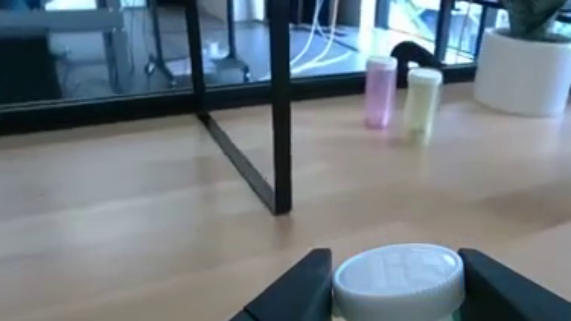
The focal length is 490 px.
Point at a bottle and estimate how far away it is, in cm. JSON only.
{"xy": [379, 69], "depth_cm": 42.7}
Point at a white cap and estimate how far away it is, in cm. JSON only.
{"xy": [396, 282], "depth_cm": 9.5}
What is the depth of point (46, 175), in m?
0.340
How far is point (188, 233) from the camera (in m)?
0.286
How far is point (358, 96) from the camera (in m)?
0.537
